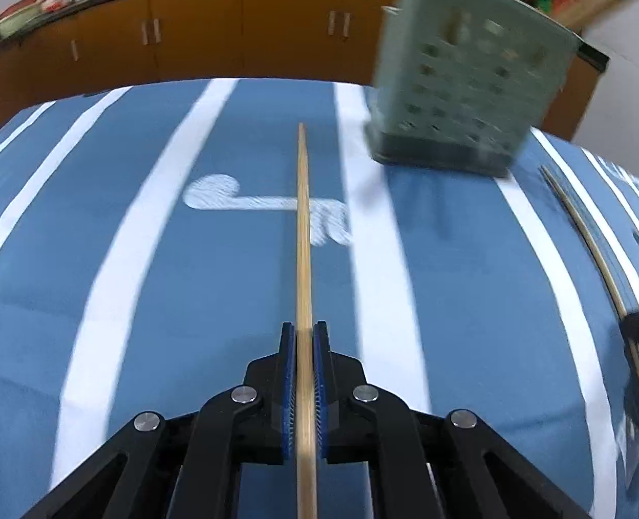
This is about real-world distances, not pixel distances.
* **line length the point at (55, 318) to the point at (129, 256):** 55 mm
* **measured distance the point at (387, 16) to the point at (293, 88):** 143 mm
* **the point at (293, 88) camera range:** 286 mm
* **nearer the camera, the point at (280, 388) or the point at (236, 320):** the point at (280, 388)
